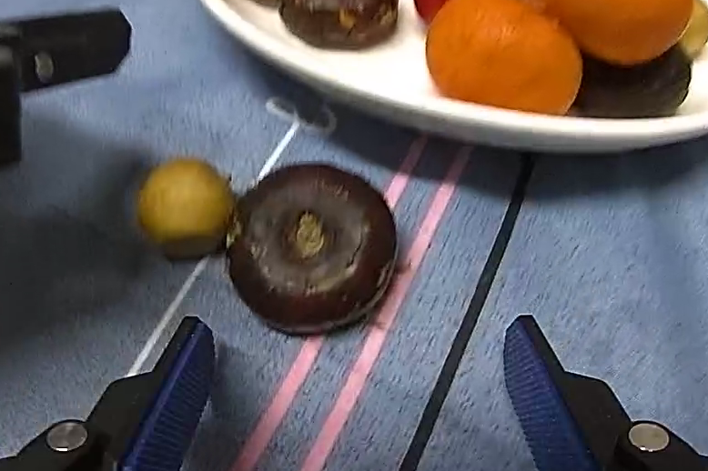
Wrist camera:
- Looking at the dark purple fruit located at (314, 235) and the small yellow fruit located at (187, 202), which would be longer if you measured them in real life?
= dark purple fruit
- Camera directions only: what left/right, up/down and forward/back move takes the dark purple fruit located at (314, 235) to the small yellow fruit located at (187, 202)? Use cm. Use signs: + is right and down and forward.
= -3.2, -0.7, 0.6
